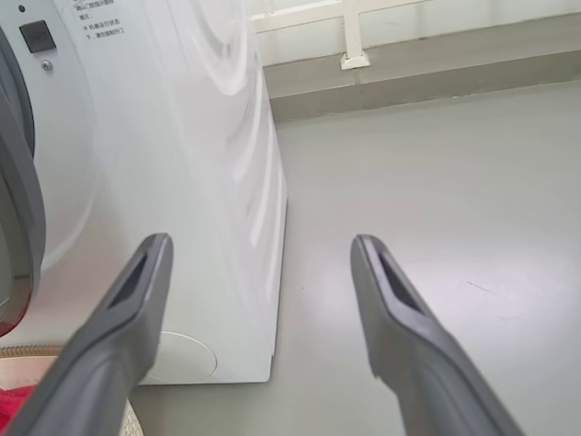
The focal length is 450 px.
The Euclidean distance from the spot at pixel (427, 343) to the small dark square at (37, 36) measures 39.2 cm.
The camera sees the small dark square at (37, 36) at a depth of 34.7 cm.
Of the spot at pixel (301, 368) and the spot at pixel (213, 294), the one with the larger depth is the spot at pixel (301, 368).
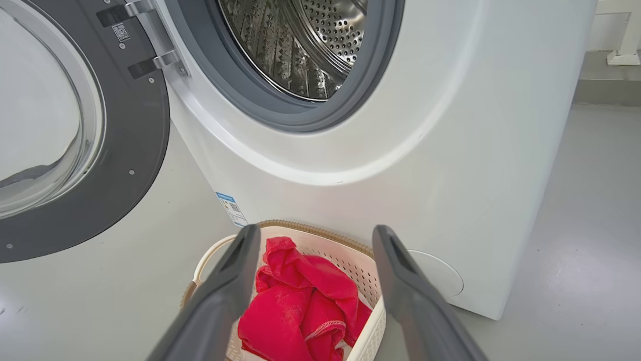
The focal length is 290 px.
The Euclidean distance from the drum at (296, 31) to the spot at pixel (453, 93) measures 57.2 cm.
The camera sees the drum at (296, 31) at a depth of 73.4 cm.
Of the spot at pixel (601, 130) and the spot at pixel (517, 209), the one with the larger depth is the spot at pixel (601, 130).
